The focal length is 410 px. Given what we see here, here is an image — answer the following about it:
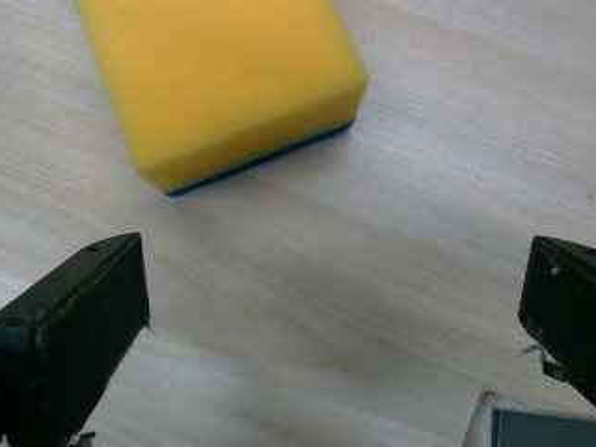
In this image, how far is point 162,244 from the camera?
13.7cm

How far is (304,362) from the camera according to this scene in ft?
0.434

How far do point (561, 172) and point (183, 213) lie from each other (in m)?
0.134

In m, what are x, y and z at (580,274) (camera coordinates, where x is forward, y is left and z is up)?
(0.073, -0.051, -0.009)

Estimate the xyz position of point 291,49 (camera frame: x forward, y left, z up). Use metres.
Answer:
(0.113, 0.002, 0.049)

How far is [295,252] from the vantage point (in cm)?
13.8

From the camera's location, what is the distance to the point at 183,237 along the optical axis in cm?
13.8

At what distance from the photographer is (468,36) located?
15.2 centimetres

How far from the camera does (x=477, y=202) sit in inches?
5.58

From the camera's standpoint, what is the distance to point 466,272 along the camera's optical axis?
5.43 inches

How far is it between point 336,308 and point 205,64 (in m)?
0.085

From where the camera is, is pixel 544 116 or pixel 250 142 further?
pixel 544 116

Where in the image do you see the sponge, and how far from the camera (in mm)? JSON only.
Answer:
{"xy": [218, 84], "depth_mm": 111}

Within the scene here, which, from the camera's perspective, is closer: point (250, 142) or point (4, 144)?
point (250, 142)

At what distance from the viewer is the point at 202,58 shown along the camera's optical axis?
0.369 feet

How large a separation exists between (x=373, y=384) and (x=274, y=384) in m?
0.032

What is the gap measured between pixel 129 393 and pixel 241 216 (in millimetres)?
68
